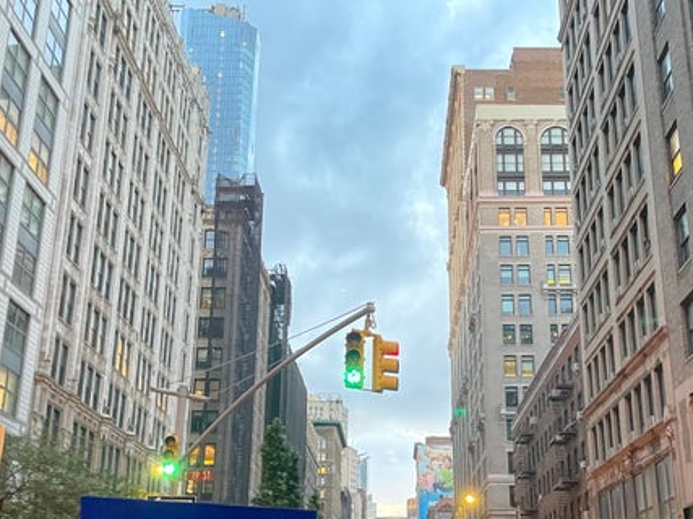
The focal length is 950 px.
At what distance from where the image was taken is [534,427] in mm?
76181

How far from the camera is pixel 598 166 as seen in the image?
49347mm

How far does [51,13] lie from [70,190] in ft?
32.7

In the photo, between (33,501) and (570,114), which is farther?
(570,114)

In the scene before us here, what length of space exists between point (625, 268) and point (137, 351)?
3934cm

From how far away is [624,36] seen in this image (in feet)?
142

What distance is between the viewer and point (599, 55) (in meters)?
48.1

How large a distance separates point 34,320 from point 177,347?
101ft

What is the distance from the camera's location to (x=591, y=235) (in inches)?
2008

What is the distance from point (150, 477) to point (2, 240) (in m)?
28.9

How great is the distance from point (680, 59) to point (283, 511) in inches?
1158

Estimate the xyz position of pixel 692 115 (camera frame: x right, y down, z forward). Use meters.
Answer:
(12.05, -5.01, 32.51)

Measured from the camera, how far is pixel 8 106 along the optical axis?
47.8 metres

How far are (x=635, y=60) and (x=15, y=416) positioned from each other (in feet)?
110

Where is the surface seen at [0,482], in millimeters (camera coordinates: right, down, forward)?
(-11541, 7471, 32666)

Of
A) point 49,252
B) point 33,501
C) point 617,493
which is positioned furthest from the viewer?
point 49,252

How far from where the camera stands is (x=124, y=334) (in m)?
67.3

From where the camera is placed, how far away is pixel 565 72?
58.4m

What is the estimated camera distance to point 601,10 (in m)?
48.2

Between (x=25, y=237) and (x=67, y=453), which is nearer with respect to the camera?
(x=67, y=453)

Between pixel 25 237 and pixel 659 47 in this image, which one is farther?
pixel 25 237

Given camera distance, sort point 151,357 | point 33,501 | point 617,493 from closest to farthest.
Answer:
point 33,501
point 617,493
point 151,357

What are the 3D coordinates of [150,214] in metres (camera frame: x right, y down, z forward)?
(-14.86, -3.39, 73.35)
